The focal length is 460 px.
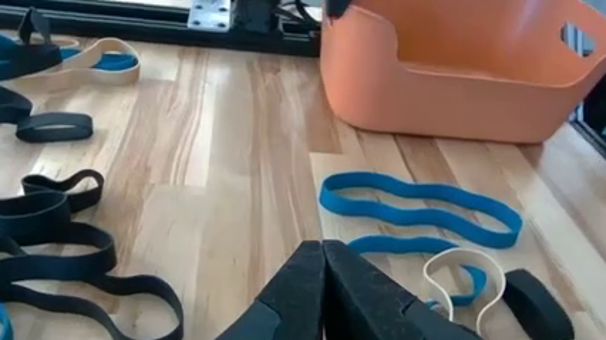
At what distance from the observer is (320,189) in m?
0.377

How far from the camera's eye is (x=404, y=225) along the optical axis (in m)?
0.358

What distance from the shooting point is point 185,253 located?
0.304 metres

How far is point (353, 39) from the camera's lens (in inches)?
15.76

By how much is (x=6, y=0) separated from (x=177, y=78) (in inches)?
10.63

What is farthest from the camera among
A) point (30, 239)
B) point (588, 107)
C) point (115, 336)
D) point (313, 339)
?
point (588, 107)

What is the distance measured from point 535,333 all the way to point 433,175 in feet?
0.537

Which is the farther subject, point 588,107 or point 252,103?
point 588,107

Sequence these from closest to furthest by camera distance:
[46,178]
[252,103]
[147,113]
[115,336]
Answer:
[115,336]
[46,178]
[147,113]
[252,103]

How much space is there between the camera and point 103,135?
1.288 feet

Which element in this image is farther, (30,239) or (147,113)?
(147,113)

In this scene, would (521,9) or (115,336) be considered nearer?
(115,336)

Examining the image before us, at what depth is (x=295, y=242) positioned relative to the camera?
328mm

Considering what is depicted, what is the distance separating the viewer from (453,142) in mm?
468

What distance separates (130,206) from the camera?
0.330 m

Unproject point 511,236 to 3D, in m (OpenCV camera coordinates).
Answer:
(0.156, 0.050, 0.351)

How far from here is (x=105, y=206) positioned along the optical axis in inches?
12.84

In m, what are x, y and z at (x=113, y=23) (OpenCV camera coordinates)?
(-0.223, -0.172, 0.534)

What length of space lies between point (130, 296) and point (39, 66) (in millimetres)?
269

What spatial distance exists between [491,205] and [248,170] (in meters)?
0.201

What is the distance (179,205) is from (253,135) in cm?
11.4

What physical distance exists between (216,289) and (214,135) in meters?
0.172

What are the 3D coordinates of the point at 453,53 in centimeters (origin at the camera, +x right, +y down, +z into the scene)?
(18.4, -14.3, 57.9)
